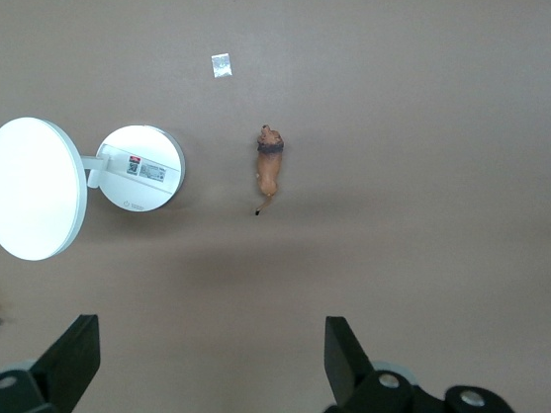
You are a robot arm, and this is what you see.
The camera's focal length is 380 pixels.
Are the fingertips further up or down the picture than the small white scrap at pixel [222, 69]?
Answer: Down
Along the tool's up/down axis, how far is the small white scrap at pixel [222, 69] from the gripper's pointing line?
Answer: Up 18.2 centimeters
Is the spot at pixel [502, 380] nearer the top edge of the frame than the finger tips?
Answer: No
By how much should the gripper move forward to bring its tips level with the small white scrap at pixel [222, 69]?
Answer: 38.0 centimeters
